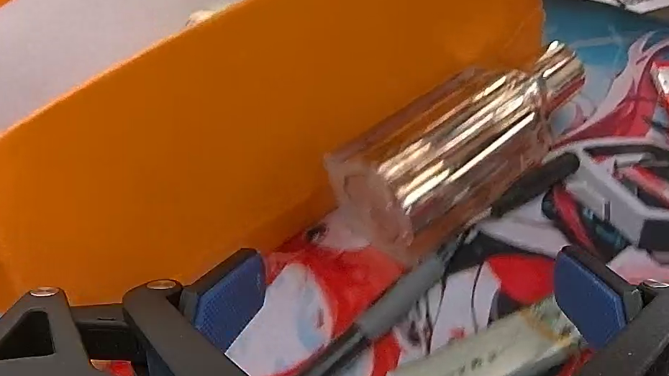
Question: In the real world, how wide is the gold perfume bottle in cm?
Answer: 4.9 cm

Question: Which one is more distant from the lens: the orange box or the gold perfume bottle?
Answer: the gold perfume bottle

